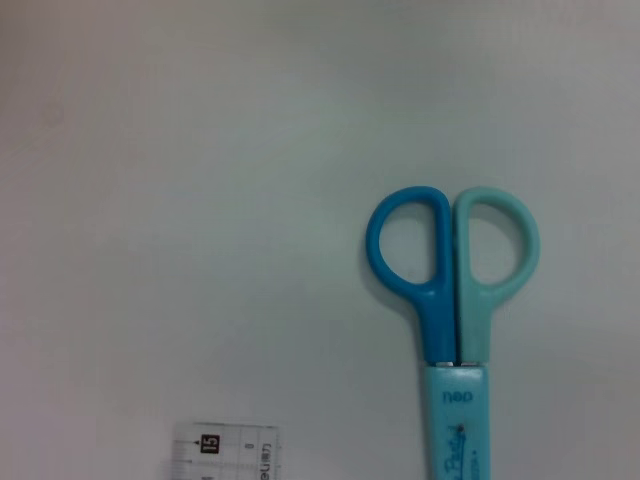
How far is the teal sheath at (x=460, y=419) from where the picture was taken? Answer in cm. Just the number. 17.8
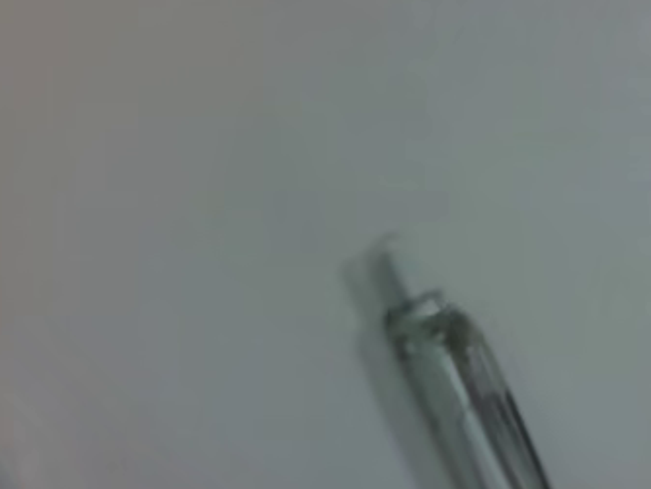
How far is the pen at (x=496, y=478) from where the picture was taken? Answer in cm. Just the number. 19.0
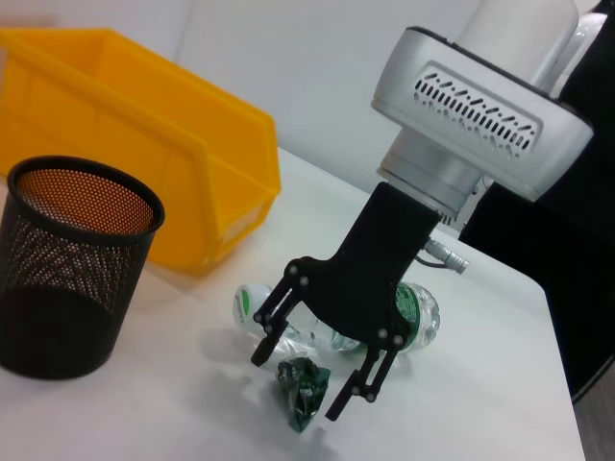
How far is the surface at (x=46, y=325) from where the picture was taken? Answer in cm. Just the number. 31.8
